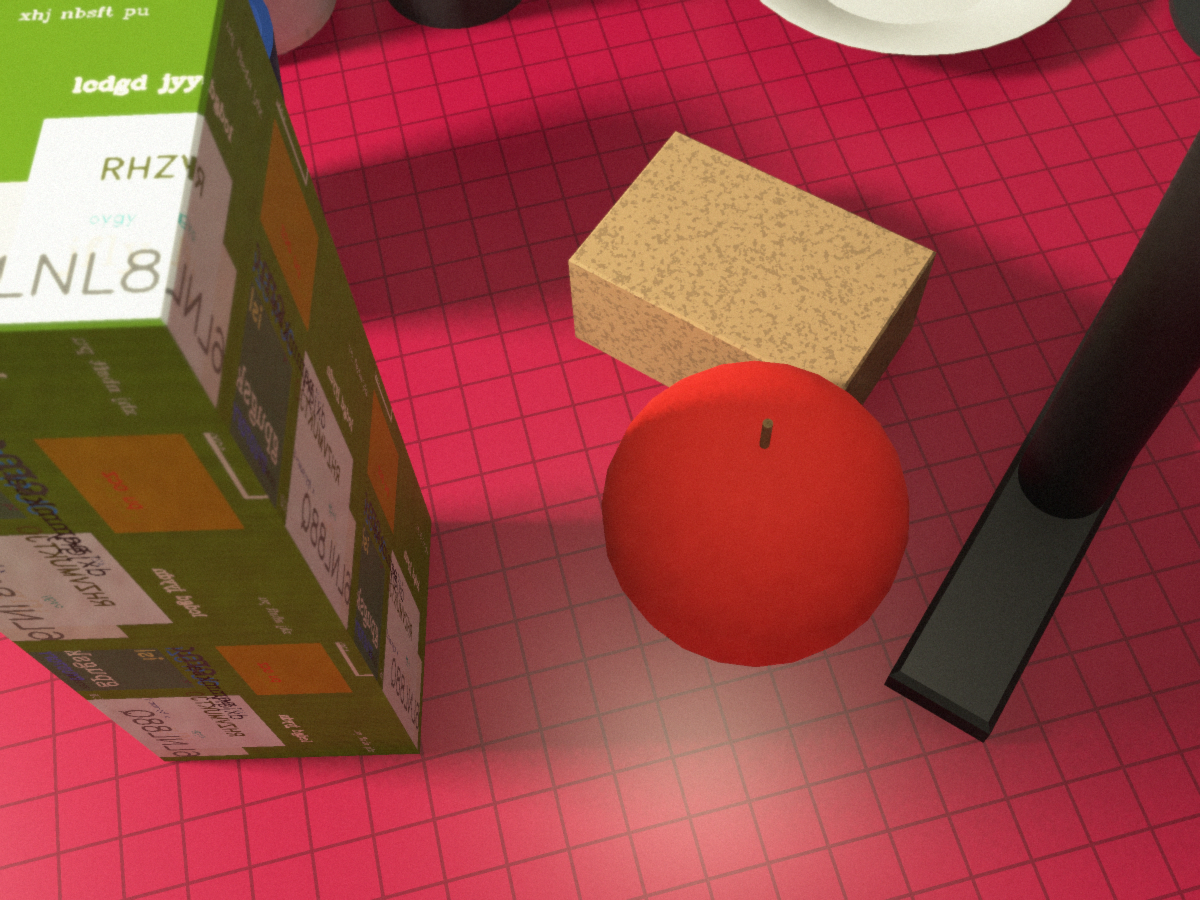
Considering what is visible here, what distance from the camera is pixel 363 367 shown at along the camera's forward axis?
0.288m

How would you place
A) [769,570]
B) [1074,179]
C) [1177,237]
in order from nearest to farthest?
[1177,237]
[769,570]
[1074,179]

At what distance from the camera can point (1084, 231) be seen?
425 millimetres

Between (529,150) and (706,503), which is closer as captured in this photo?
(706,503)

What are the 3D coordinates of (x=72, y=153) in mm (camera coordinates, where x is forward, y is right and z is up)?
(179, -75, 42)

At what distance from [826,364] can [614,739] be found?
12.0 centimetres

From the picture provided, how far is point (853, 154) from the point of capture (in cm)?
44.5

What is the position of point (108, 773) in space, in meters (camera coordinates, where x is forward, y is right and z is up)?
(0.347, -0.136, -0.089)

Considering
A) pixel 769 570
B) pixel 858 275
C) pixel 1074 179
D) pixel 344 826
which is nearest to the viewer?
pixel 769 570

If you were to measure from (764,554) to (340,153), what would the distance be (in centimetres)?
24.4

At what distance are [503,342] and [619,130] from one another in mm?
99

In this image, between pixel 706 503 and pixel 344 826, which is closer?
pixel 706 503

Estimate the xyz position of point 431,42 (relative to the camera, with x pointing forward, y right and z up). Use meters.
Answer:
(0.480, -0.064, 0.156)

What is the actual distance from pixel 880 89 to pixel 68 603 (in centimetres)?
33.9

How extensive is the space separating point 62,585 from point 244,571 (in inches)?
1.42

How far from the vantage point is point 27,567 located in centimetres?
23.1

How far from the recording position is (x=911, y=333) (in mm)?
407

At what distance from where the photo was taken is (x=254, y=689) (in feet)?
0.967

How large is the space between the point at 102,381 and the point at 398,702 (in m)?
0.160

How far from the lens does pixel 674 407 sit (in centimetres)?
31.8

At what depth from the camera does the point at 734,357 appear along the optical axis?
0.363 meters

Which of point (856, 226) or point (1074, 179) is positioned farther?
point (1074, 179)

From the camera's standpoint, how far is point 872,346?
35.6cm
